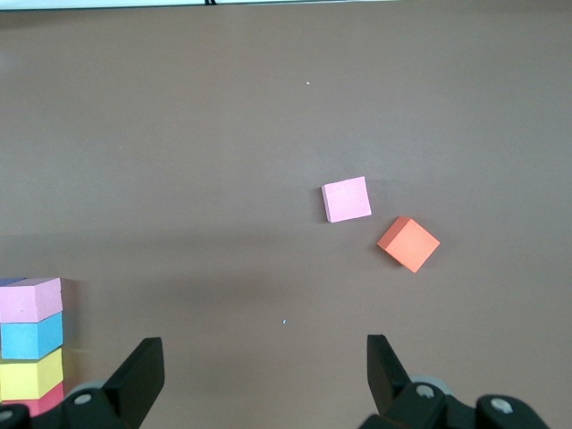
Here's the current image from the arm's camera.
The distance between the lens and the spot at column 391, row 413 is 3.7 in.
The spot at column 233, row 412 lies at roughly 24.2 in from the camera.
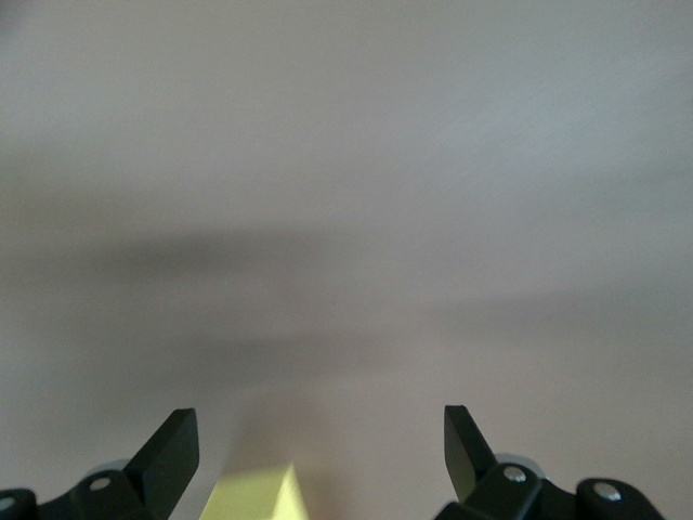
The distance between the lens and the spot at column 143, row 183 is 12.0 in.
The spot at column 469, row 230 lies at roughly 11.8 in from the camera.
